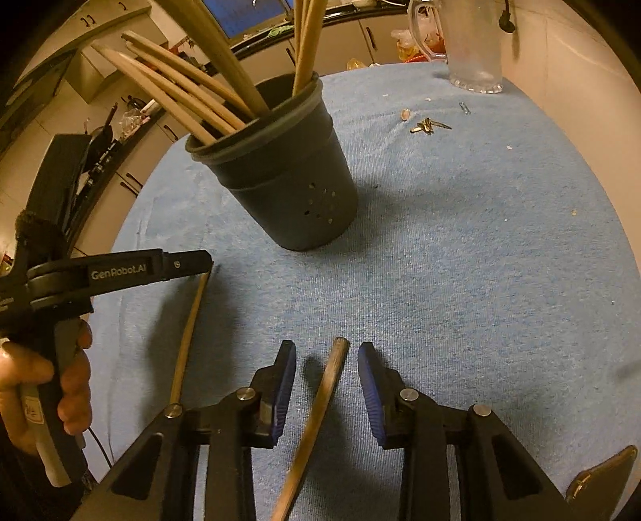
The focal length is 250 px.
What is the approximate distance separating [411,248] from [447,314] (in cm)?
4.8

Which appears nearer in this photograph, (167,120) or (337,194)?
(337,194)

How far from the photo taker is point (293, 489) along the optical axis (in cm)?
10.4

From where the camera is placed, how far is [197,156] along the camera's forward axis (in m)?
0.099

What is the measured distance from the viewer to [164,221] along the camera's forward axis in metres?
0.274

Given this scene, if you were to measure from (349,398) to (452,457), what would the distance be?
67 mm

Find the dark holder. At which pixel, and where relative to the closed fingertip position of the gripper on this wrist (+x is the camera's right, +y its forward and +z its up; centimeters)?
[288, 176], offset (-1.9, -1.5, 9.0)

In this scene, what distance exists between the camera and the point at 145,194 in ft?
1.203

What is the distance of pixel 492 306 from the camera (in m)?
0.115

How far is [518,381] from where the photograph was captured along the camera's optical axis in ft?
0.306

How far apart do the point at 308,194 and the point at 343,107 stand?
8.11 inches

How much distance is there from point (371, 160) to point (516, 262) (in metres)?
0.140

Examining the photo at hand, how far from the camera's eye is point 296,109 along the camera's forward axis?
8.8cm

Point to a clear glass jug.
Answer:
[473, 48]

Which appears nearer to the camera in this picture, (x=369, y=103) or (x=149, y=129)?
(x=369, y=103)

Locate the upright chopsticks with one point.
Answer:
(188, 84)

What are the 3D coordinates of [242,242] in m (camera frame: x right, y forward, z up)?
(-0.069, 0.198, 0.034)

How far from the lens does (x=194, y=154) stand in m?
0.099

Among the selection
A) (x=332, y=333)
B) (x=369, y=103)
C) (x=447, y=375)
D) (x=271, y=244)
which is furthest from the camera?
(x=369, y=103)

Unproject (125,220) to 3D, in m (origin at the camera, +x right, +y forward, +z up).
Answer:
(-0.397, 0.361, 0.125)
